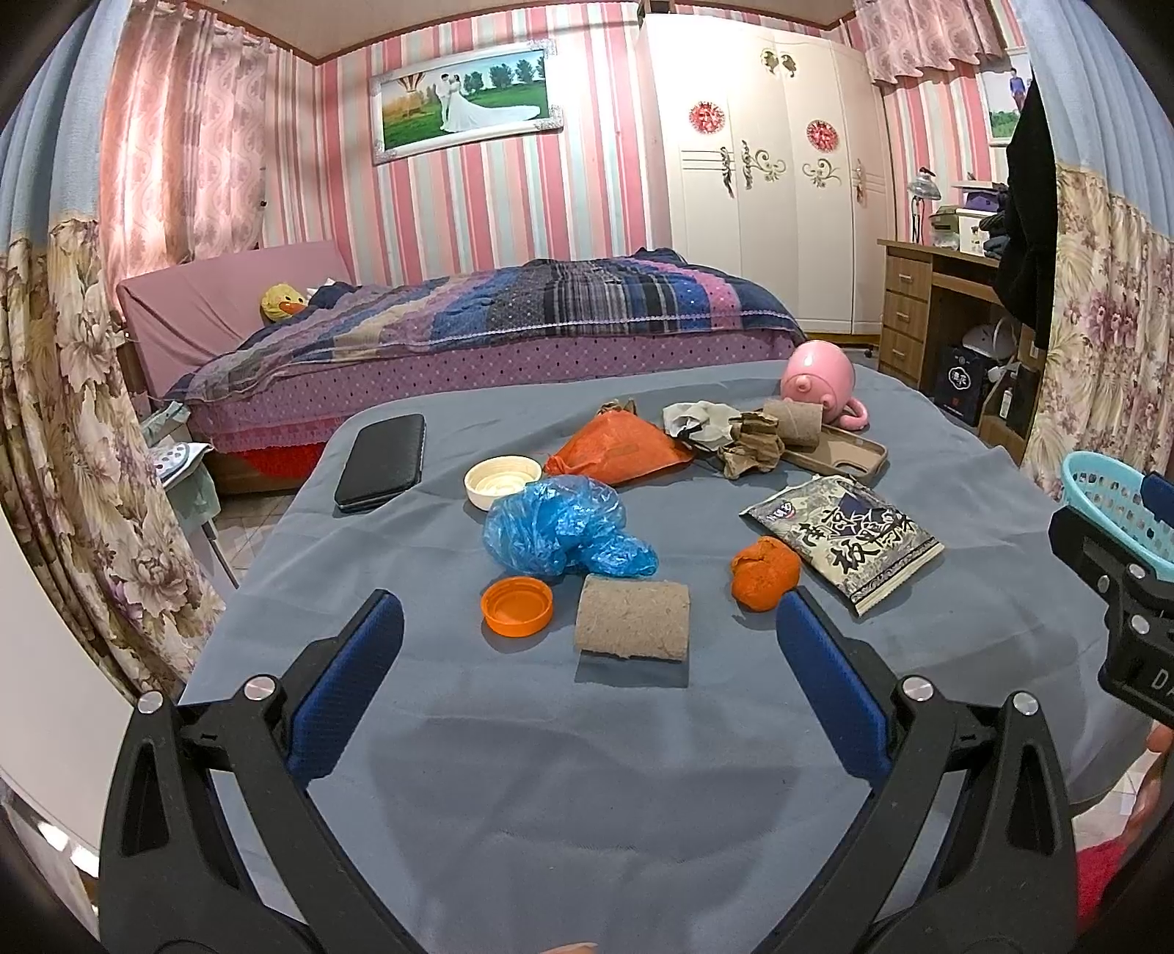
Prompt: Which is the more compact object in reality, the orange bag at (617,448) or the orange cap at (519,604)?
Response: The orange cap.

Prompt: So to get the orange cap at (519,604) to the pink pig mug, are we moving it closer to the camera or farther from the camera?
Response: Farther.

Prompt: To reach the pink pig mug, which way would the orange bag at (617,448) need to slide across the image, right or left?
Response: Right.

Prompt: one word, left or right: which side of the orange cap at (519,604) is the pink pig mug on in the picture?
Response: Right.

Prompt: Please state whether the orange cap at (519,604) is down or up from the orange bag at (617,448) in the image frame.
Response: Down.

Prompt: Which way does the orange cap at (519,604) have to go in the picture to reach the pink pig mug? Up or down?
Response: Up.

